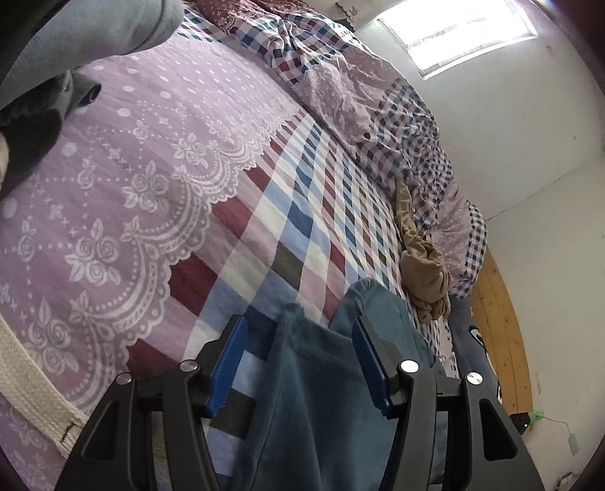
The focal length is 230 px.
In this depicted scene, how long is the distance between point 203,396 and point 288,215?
137 millimetres

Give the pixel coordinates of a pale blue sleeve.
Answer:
[87, 27]

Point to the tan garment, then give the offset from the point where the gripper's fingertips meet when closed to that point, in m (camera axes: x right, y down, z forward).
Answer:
[425,272], offset (0.240, -0.016, 0.261)

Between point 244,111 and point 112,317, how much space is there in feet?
0.82

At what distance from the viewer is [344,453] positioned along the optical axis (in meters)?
0.11

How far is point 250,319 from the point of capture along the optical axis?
0.387 ft

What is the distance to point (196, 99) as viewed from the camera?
13.8cm

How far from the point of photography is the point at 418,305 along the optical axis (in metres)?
0.44

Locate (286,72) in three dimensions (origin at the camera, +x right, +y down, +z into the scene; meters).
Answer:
(-0.024, -0.424, 0.391)

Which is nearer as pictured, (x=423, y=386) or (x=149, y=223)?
(x=423, y=386)

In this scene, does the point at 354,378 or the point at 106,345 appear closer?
the point at 106,345

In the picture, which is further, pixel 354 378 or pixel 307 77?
pixel 307 77

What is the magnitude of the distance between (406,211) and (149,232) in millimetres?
666

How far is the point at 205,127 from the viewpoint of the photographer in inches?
5.23

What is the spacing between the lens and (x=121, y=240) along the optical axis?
3.01 inches

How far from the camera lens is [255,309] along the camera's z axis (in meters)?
0.12

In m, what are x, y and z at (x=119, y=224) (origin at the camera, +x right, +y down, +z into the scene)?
(-0.075, -0.016, 0.077)

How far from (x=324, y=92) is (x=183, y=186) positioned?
0.51m

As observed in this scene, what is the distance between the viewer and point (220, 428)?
0.276ft
